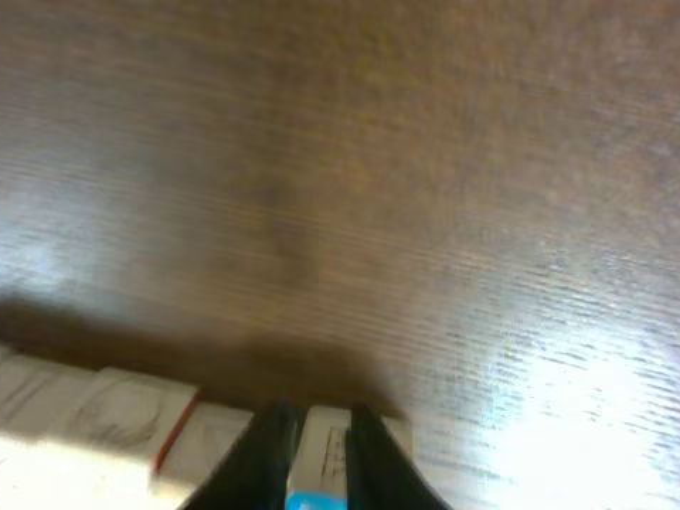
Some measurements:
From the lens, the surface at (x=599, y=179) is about 10 centimeters away.
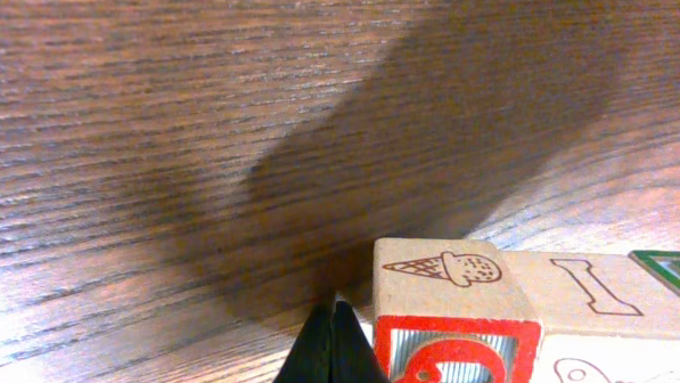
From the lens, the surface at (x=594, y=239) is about 14 centimeters away.
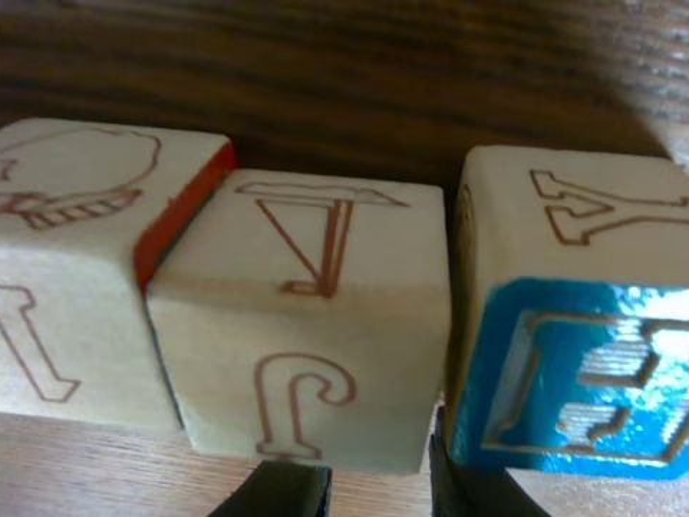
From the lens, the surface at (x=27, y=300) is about 5 centimeters away.
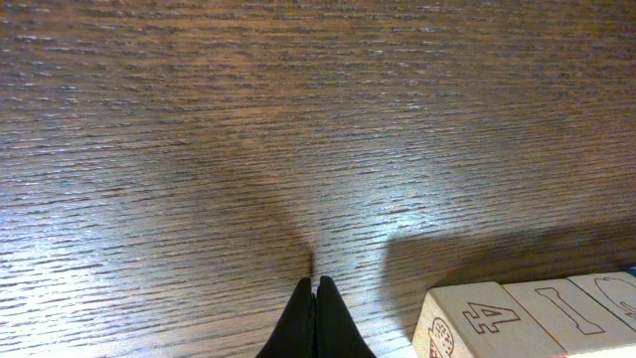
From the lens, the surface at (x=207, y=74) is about 7 centimeters away.
